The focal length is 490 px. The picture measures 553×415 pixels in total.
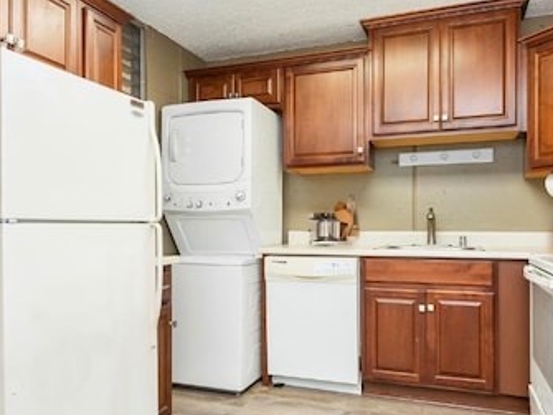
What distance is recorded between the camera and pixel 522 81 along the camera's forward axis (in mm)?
3010

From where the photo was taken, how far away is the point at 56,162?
1.59 metres

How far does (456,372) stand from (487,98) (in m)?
1.67

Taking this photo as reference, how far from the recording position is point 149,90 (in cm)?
342

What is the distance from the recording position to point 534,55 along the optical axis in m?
2.96

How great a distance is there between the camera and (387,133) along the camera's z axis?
3.30 meters

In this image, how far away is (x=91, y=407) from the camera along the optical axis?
1.70 meters

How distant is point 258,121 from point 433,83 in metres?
1.16

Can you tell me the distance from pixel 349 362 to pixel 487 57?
2068 millimetres

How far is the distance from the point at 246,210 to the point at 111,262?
1516 millimetres

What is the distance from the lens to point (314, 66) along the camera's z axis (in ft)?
11.5

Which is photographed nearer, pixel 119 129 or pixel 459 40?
pixel 119 129

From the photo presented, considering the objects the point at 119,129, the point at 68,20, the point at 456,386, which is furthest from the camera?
the point at 456,386

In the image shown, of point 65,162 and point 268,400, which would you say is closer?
point 65,162

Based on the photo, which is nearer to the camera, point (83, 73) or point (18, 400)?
point (18, 400)

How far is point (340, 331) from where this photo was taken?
3053mm

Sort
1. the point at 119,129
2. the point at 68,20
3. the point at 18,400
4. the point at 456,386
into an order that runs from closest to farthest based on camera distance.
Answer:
the point at 18,400
the point at 119,129
the point at 68,20
the point at 456,386

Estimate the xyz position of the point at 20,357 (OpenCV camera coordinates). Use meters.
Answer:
(-0.76, 0.45, 1.45)

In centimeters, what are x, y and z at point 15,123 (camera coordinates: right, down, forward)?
(-77, -25, 146)

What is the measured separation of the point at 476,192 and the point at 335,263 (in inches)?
45.5

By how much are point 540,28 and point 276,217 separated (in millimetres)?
2142

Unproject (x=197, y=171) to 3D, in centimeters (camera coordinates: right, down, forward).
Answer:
(-54, -25, 336)

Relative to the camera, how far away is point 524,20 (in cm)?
327
